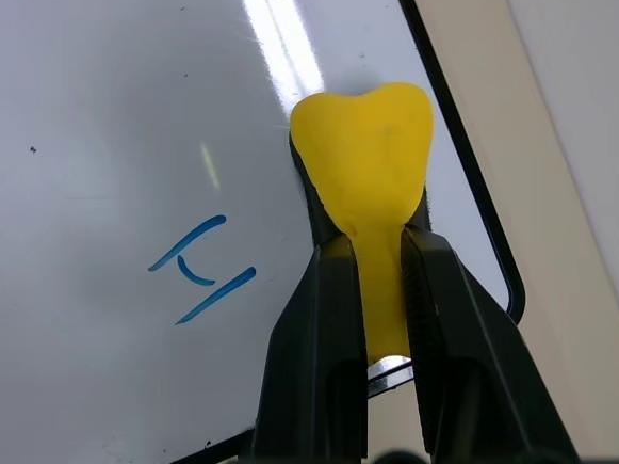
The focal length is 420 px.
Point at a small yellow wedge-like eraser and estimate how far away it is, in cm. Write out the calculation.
Position in the image: (363, 144)
Endpoints: (358, 96), (393, 354)
Size in pixels = sqrt((393 - 358)^2 + (354 - 96)^2) = 260 px
Actual size: about 6.3 cm
Distance = focal length * actual size / size in pixels = 420 * 6.3 / 260 = 10.2 cm
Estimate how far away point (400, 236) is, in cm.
9.8
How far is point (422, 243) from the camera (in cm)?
8.5
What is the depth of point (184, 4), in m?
0.141
